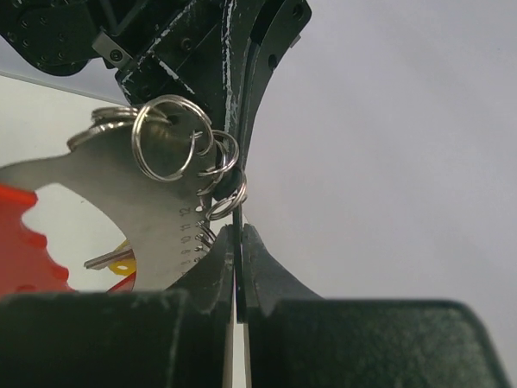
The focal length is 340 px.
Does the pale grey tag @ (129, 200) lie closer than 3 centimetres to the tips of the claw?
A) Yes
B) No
B
